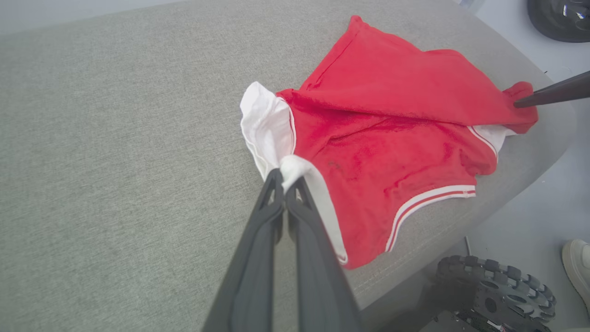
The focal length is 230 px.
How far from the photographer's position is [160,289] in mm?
177

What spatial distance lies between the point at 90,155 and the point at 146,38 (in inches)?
7.33

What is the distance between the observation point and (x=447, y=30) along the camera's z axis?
0.426 meters

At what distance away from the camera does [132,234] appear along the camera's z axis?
0.187m

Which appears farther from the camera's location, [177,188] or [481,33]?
[481,33]

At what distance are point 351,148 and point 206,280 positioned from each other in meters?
0.190

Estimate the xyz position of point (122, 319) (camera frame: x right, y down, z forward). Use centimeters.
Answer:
(-13.2, 12.3, 16.4)

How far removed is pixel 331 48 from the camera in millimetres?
332

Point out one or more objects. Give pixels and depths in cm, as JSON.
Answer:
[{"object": "garment", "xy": [382, 138], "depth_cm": 26.3}]

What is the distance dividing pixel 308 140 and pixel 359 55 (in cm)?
17.4

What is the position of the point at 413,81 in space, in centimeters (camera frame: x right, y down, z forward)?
(15.5, -10.1, 29.1)

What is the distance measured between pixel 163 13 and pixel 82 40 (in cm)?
12.1

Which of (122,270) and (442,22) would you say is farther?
(442,22)

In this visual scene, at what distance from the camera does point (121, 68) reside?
0.871 ft

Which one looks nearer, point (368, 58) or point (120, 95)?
point (120, 95)

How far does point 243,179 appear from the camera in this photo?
0.223 metres

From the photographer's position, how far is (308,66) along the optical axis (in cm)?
30.5

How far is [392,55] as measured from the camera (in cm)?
33.5
